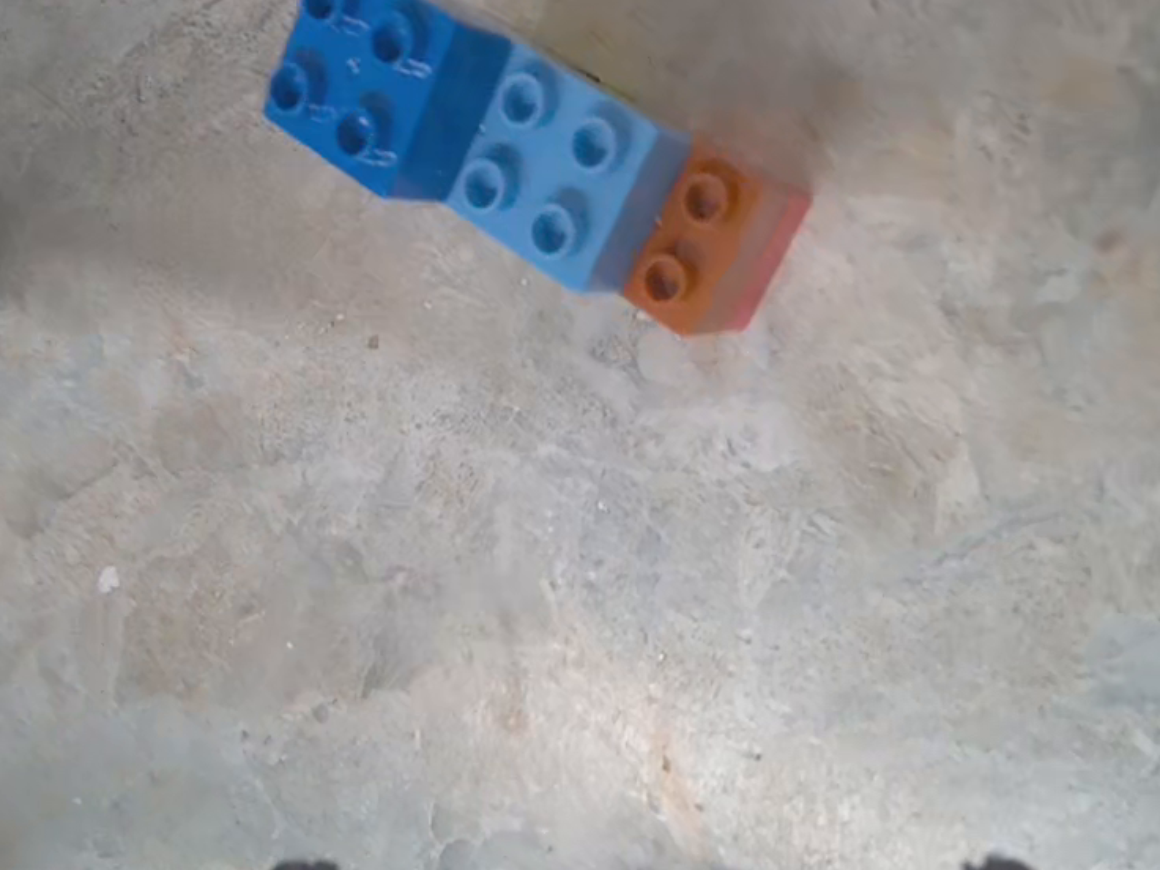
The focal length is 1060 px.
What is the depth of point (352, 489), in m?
0.287
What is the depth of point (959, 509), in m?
0.225
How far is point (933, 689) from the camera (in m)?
0.228
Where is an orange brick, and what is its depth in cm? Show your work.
Location: (735, 216)
Opposite edges: (674, 329), (752, 173)
Span in pixels = √((752 − 674)² + (329 − 173)²) = 174 px
Actual span ≈ 3.2 cm
Distance from the camera = focal length × actual span / span in pixels = 1060 × 3.2 / 174 = 19.5 cm
